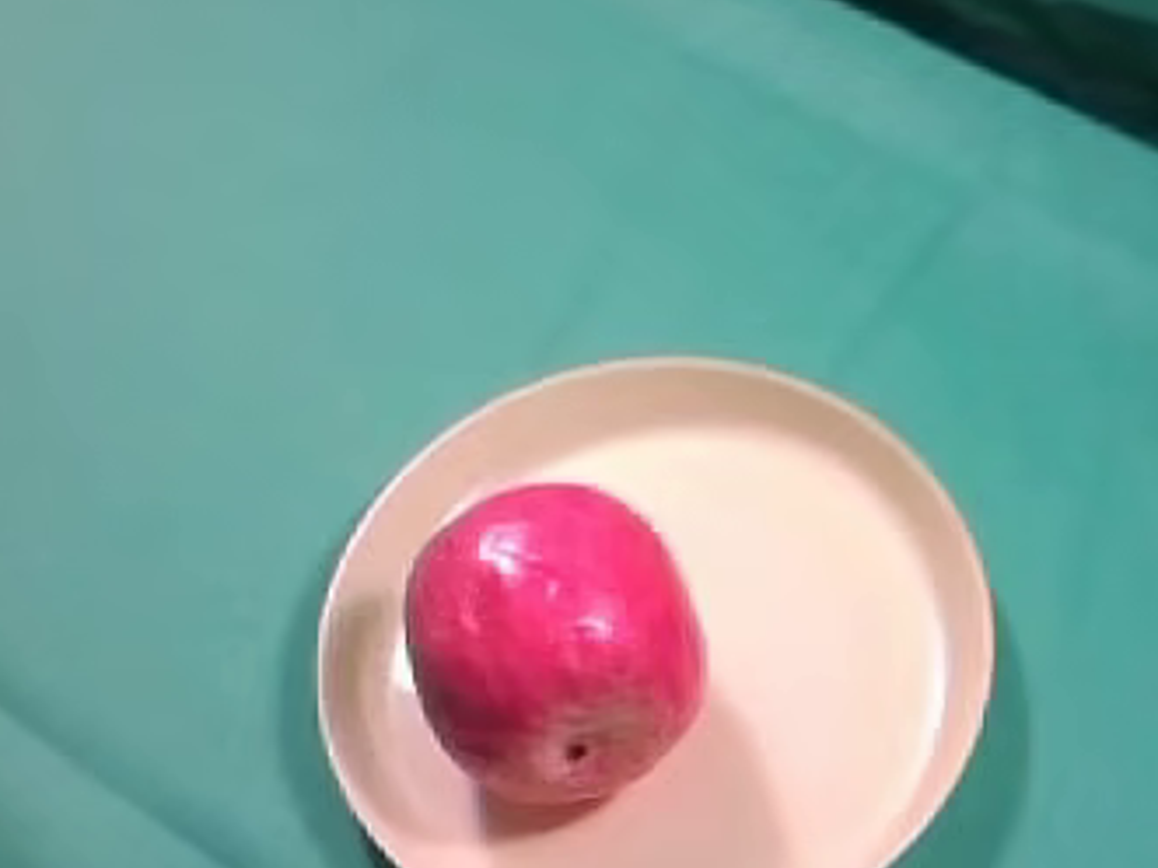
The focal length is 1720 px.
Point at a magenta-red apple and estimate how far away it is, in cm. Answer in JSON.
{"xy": [551, 614], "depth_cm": 40.7}
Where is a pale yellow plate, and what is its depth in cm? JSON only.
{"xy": [830, 568], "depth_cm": 49.6}
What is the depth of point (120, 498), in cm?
51.9
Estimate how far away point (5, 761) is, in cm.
48.0
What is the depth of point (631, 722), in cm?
42.5
